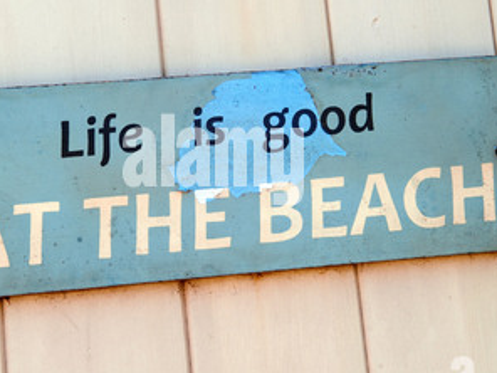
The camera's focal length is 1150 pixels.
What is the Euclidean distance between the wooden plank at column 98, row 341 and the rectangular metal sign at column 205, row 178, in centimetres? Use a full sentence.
Measured point to point, the wooden plank at column 98, row 341 and the rectangular metal sign at column 205, row 178 are 11.0 cm apart.

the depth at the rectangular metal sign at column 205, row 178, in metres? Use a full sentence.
Looking through the camera, the rectangular metal sign at column 205, row 178 is about 0.650 m away.

